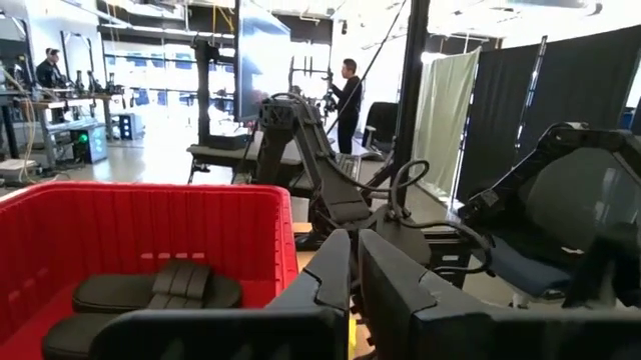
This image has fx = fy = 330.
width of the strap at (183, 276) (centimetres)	8.6
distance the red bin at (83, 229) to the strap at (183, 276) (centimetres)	20.6
